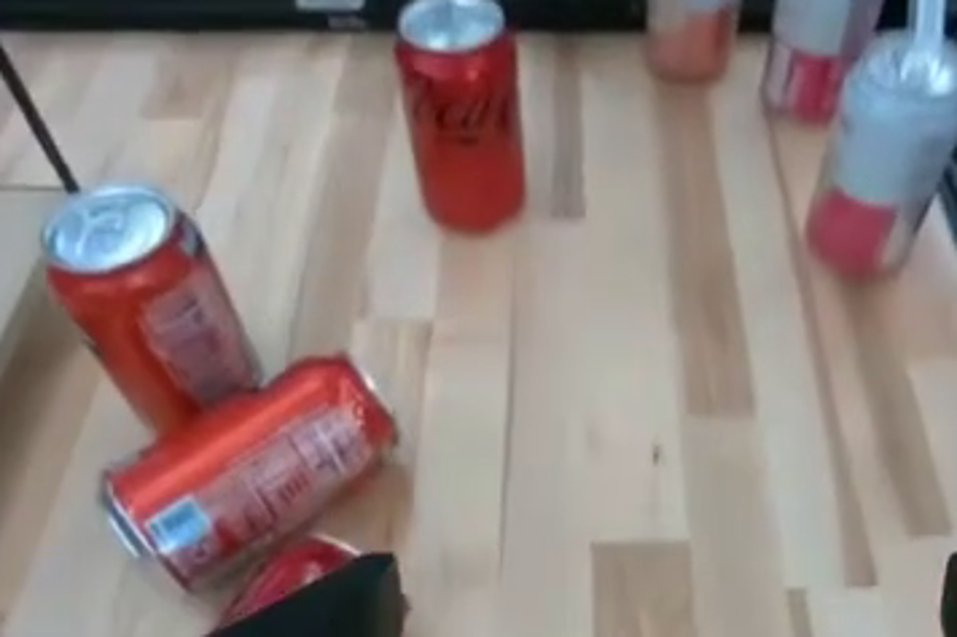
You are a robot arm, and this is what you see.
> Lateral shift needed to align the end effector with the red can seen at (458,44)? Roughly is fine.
Left: 81 millimetres
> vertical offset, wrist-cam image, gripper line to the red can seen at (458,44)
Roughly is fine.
Up: 95 millimetres
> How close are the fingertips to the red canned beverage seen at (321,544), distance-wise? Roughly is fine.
262 millimetres
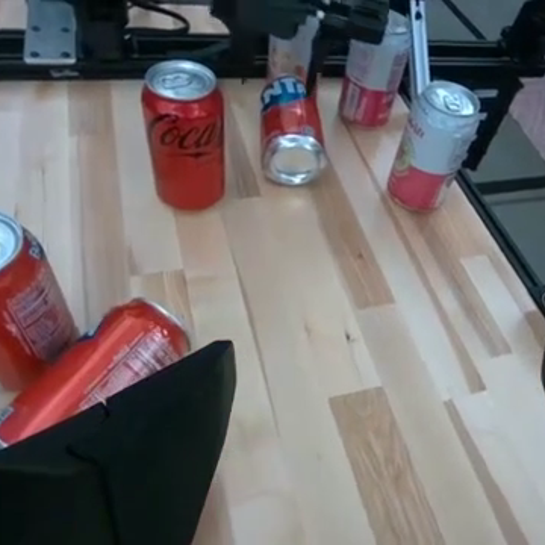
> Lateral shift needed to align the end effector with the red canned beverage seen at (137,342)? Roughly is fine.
Left: 142 millimetres
